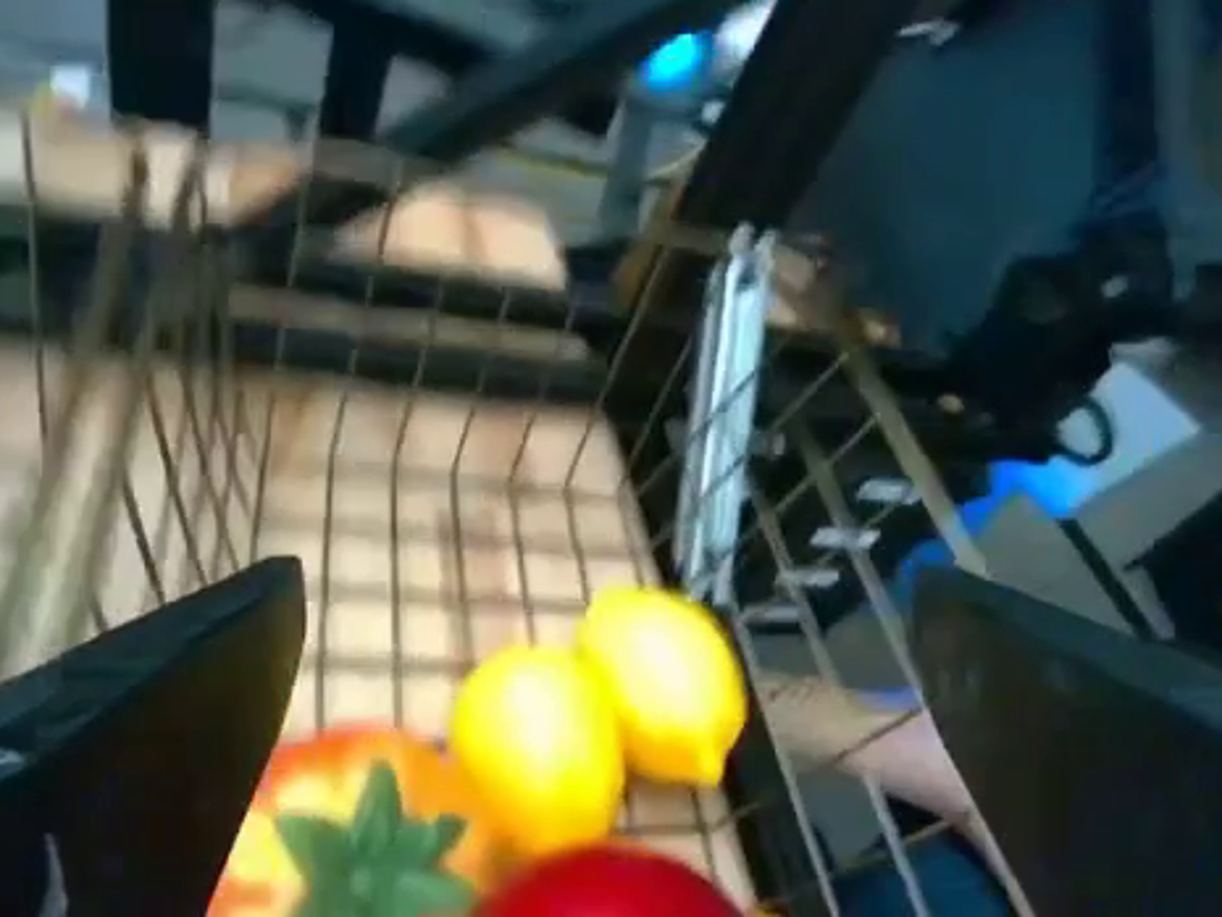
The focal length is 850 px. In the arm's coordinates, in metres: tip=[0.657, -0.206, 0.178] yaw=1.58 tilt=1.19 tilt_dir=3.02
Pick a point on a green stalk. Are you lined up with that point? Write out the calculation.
Green stalk: pixel (353, 826)
Spot straight below the gripper: (422, 900)
Offset right in the picture ≈ -0.017 m
Offset up in the picture ≈ 0.013 m
Picture right, in the arm's axes = (cos(yaw), sin(yaw)) = (cos(1.58), sin(1.58)) = (-0.009, 1.000)
Picture up, in the arm's axes = (-sin(yaw), cos(yaw)) = (-1.000, -0.009)
Move = offset right × picture right + offset up × picture up = -0.017 × (-0.009, 1.000) + 0.013 × (-1.000, -0.009) = (-0.013, -0.017) m
Goal = tip + move = (0.657, -0.206) + (-0.013, -0.017) = (0.644, -0.223) m
Distance to move = √((-0.013)² + (-0.017)²) = 0.021 m
Lined up (within 0.02 m)? 0.021 ≥ 0.02, so no
